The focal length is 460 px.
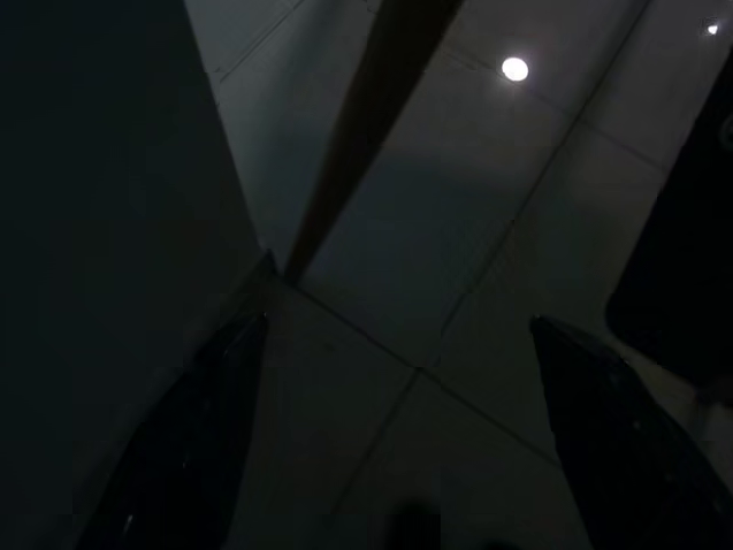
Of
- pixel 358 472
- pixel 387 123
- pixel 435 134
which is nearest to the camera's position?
pixel 387 123

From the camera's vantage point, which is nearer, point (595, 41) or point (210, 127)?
point (210, 127)

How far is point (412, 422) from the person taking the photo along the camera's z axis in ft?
2.211

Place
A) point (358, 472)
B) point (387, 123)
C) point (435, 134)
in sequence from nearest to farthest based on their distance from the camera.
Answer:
1. point (387, 123)
2. point (358, 472)
3. point (435, 134)

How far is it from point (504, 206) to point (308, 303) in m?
0.384

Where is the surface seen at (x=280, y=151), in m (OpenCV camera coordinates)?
(-0.151, -0.215, 0.806)

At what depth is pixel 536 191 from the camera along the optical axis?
2.724 feet

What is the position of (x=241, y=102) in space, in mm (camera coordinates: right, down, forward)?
(-226, -310, 831)

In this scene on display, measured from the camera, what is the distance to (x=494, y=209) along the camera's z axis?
809 millimetres

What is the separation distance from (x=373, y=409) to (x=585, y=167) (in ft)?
1.938

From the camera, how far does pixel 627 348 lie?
2.435 feet

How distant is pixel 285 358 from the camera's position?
688mm

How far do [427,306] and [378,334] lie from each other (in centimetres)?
9.2

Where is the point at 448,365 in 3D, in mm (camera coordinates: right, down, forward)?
(125, 138, 704)

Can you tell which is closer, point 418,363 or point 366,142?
point 366,142

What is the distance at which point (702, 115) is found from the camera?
90.9 centimetres

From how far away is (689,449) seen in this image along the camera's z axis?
70mm

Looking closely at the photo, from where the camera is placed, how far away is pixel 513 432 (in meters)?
0.681

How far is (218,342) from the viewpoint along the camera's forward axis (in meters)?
0.090

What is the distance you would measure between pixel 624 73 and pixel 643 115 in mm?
102

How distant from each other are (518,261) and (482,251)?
0.063 metres

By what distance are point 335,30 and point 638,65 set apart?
620 millimetres

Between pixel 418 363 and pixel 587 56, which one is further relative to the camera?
pixel 587 56
